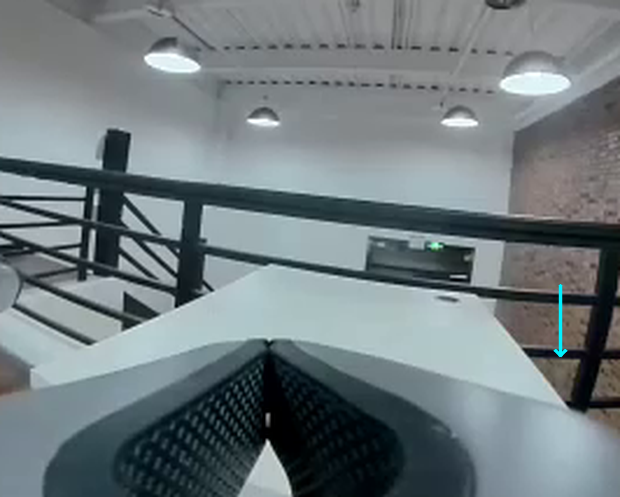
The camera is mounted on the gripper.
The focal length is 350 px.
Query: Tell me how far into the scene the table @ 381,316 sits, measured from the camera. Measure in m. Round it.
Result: 0.7m.
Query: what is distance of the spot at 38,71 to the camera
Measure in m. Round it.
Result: 2.7m.
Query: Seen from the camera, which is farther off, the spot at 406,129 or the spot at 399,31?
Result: The spot at 406,129.
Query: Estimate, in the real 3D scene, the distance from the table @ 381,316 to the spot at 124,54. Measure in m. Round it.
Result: 4.8m.
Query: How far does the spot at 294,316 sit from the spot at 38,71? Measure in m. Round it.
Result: 3.9m.
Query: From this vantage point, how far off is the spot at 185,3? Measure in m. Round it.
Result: 2.8m.
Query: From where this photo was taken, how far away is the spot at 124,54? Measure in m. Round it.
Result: 3.7m.
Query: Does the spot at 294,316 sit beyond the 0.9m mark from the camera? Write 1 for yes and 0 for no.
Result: 0
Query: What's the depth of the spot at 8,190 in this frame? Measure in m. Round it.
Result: 2.7m.
